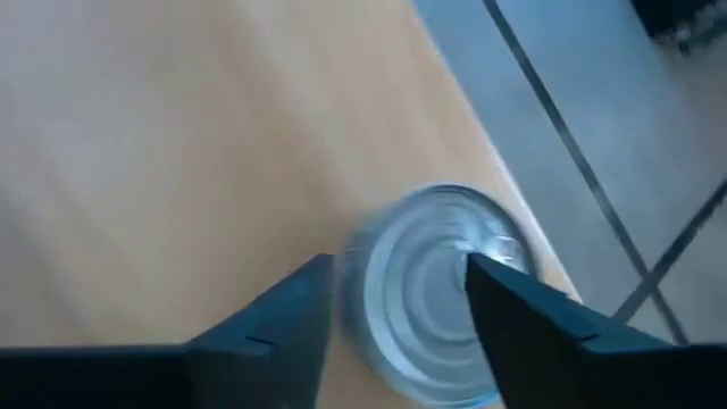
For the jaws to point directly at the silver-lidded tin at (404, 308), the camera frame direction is down.
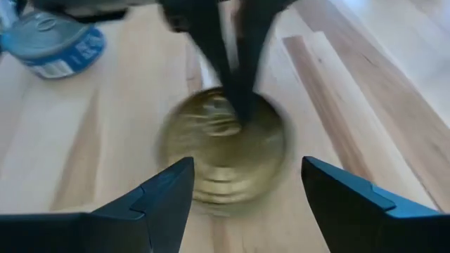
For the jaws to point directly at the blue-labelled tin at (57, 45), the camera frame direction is up.
